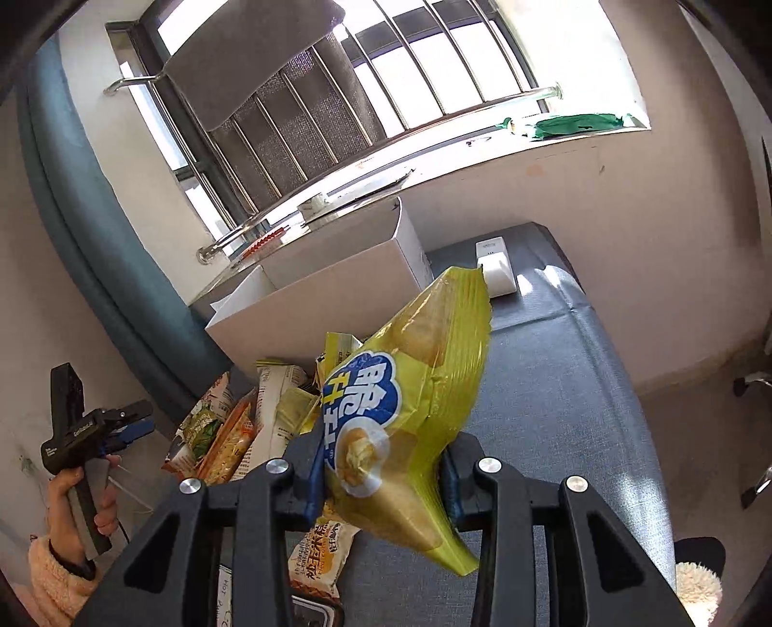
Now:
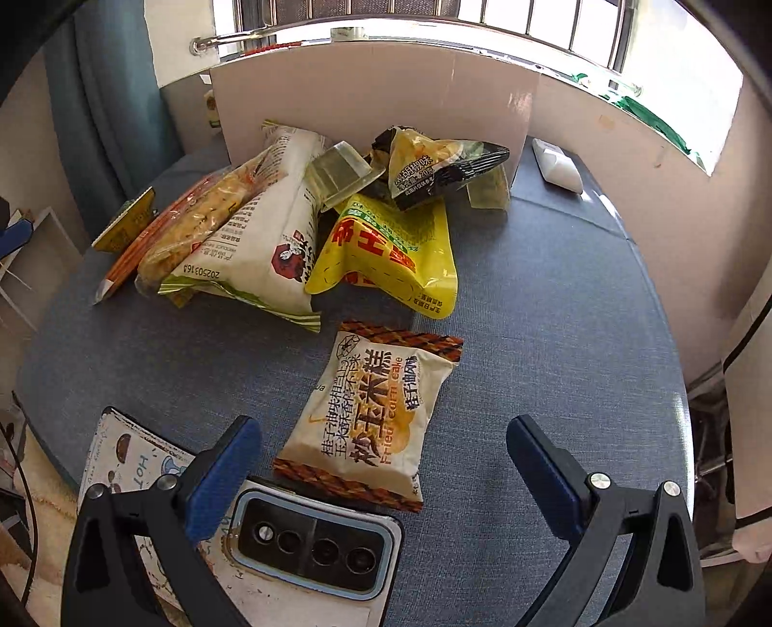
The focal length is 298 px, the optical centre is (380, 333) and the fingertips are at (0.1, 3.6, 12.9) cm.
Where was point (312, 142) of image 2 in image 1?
[282, 381]
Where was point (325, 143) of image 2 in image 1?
[294, 377]
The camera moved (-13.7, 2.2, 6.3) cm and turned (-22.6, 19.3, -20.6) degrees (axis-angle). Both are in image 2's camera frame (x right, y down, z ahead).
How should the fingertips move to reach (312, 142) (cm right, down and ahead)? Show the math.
In image 1: (282, 381)
Lens distortion: noticeable, but triangulation still works here
Without the rotation = (282, 381) rotated by (22.6, -19.3, 20.6) degrees = (154, 191)
Disparity in x = 154 - 312 = -158 px
Pixels from centre = 154 - 380 = -226 px
Depth = (focal length · move right - pixels from centre · move ahead) / disparity = (298 · (-13.7) - (-226) · 6.3) / (-158) = (-4082.6 - (-1423.8)) / (-158) = -2658.8 / (-158) = 16.8 cm
Right of the camera ≈ -4.6 cm
Down from the camera ≈ -13.0 cm
From the fingertips = (right, down, depth) - fingertips = (-4.6, -13.0, 16.8) - (0.1, 3.6, 12.9) = (-4.7, -16.6, 3.9) cm
Is that point where the fingertips would close? no
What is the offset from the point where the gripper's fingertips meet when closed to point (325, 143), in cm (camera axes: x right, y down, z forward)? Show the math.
In image 1: (294, 377)
Lens distortion: noticeable, but triangulation still works here
Without the rotation = (294, 377) rotated by (22.6, -19.3, 20.6) degrees = (173, 193)
Disparity in x = 173 - 325 = -152 px
Pixels from centre = 173 - 380 = -207 px
Depth = (focal length · move right - pixels from centre · move ahead) / disparity = (298 · (-13.7) - (-207) · 6.3) / (-152) = (-4082.6 - (-1304.1)) / (-152) = -2778.5 / (-152) = 18.3 cm
Right of the camera ≈ -4.0 cm
Down from the camera ≈ -13.9 cm
From the fingertips = (right, down, depth) - fingertips = (-4.0, -13.9, 18.3) - (0.1, 3.6, 12.9) = (-4.1, -17.5, 5.4) cm
Is that point where the fingertips would close? no
